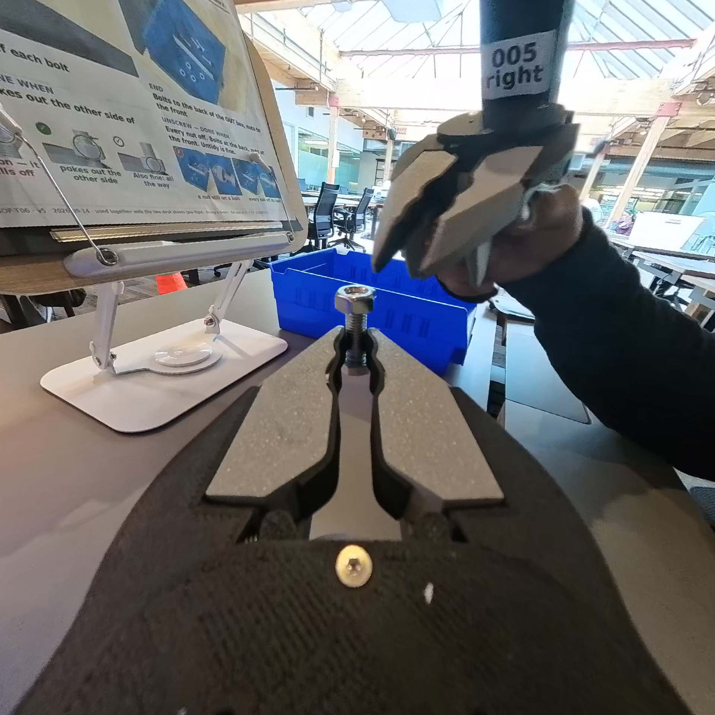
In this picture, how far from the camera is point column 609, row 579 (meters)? I'd say 0.052 m.
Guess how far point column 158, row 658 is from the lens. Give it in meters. I'd say 0.041 m.
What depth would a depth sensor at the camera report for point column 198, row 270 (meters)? Point column 198, row 270 sits about 3.143 m away.
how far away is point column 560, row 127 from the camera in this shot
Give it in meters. That's 0.163 m.
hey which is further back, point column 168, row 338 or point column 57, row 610 Point column 168, row 338.
